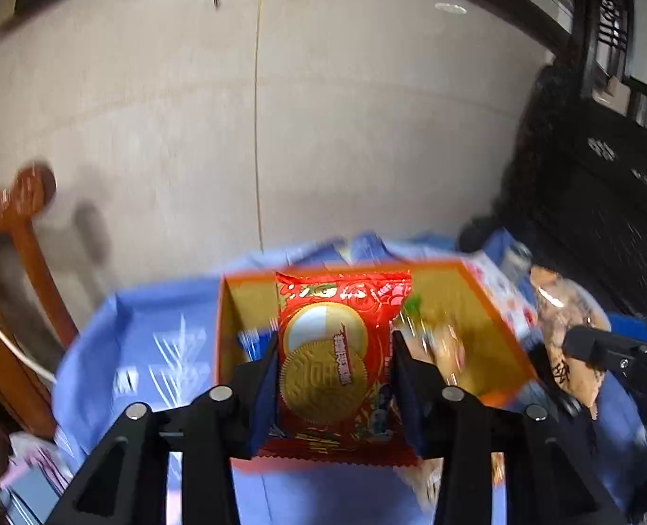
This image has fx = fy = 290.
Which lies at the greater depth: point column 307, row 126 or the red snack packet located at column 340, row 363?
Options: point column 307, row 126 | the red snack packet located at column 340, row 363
point column 307, row 126
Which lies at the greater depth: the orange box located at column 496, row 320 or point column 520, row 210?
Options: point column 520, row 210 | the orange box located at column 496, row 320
point column 520, row 210
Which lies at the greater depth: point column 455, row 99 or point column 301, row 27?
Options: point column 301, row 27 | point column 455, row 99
point column 455, row 99
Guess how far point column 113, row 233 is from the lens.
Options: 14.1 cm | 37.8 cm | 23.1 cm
37.8 cm
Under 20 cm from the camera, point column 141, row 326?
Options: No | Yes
No
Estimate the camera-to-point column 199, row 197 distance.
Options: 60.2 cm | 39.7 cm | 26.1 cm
39.7 cm
